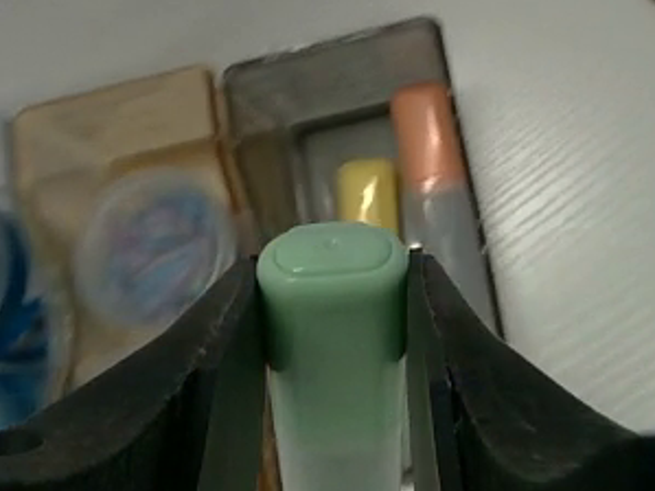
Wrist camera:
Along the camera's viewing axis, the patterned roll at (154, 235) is 321 millimeters out.
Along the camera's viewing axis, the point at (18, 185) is 325 millimeters out.
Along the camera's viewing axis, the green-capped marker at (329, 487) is 160 millimeters out.
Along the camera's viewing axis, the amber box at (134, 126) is 321 millimeters out.
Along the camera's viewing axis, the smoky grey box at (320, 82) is 309 millimeters out.
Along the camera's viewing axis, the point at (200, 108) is 315 millimeters out.
